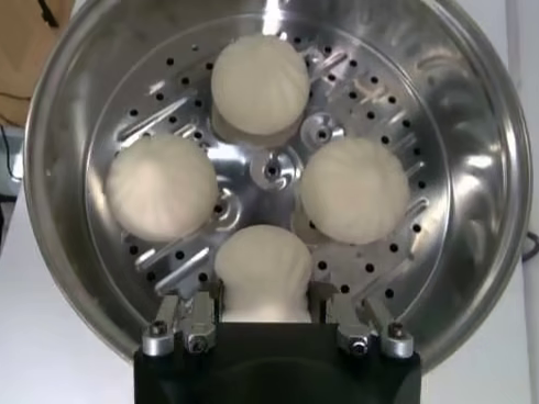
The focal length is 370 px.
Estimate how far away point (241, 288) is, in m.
0.227
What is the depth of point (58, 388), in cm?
36.8
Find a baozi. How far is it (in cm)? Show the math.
Location: (265, 270)
Edges: (217, 273), (310, 273)
Span in the image = 310 - 217 = 93 px
True span: about 6.0 cm
Depth = focal length * true span / span in the image = 370 * 6.0 / 93 = 23.9 cm
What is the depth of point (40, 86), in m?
0.214
